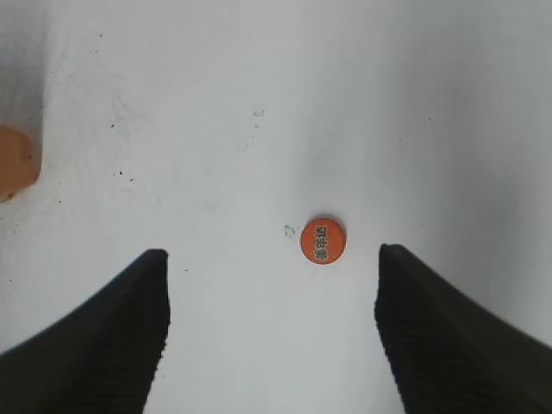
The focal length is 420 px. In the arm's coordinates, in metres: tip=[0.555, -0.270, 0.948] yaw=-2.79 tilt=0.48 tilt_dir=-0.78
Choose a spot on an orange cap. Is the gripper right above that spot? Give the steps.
Orange cap: pixel (323, 237)
Where the gripper would land: (320, 232)
Gap right in the picture ≈ 0.002 m
Gap up in the picture ≈ -0.003 m
Picture right, in the arm's axes = (cos(yaw), sin(yaw)) = (cos(-2.79), sin(-2.79)) = (-0.939, -0.344)
Picture up, in the arm's axes = (-sin(yaw), cos(yaw)) = (0.344, -0.939)
Move = gap right · picture right + gap up · picture up = 0.002 · (-0.939, -0.344) + (-0.003) · (0.344, -0.939) = (-0.003, 0.002) m
Goal = tip + move = (0.555, -0.270) + (-0.003, 0.002) = (0.552, -0.268) m
Length of the move = √((-0.003)² + 0.002²) = 0.004 m
Lined up (within 0.02 m)? 0.004 < 0.02, so yes
